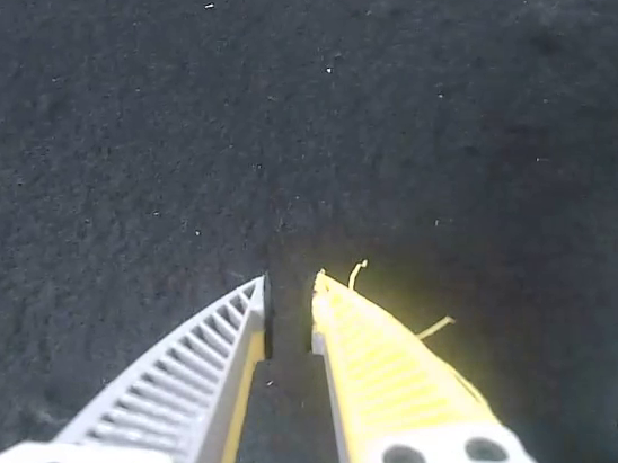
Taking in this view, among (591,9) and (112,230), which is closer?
(112,230)

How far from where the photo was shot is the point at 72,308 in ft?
0.590

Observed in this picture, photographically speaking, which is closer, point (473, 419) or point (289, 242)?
point (473, 419)

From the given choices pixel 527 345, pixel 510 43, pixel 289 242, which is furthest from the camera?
pixel 510 43

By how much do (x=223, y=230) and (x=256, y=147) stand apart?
3.6 centimetres

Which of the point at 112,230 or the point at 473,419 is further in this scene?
the point at 112,230

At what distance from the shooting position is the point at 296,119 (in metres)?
0.201

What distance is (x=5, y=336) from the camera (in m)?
0.178

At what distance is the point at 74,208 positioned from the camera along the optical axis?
0.639ft

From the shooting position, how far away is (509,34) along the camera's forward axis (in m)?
0.209

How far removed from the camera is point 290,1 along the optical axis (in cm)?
22.7

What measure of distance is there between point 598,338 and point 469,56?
117mm

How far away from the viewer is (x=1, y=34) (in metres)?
0.234

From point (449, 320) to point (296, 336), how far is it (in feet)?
0.163

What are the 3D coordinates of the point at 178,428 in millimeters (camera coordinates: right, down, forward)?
(-21, 32, 86)

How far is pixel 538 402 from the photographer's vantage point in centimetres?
15.4

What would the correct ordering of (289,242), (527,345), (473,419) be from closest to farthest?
1. (473,419)
2. (527,345)
3. (289,242)

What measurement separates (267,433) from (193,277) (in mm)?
57

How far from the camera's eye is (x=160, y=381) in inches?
3.81

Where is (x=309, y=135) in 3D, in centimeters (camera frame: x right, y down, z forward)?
(0.0, -3.7, 19.8)

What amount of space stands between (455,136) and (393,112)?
26mm

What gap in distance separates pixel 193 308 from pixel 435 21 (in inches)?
6.03

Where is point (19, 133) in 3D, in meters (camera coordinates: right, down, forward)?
(-0.118, -0.040, 0.211)
